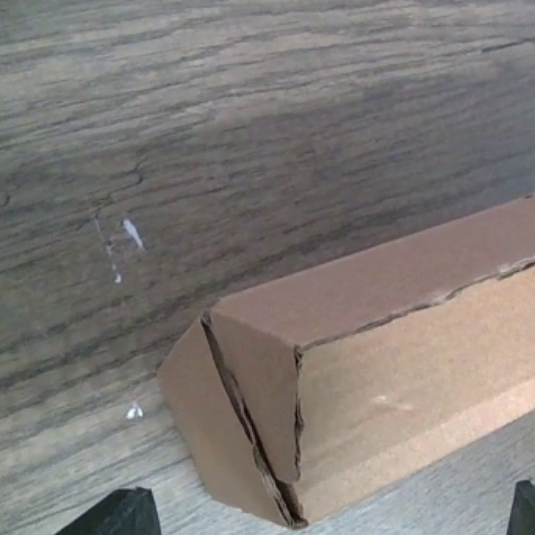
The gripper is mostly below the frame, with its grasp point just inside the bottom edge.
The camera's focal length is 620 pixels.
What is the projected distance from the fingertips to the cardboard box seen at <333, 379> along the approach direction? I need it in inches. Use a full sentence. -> The approach depth from the fingertips to the cardboard box seen at <333, 379> is about 1.7 in.
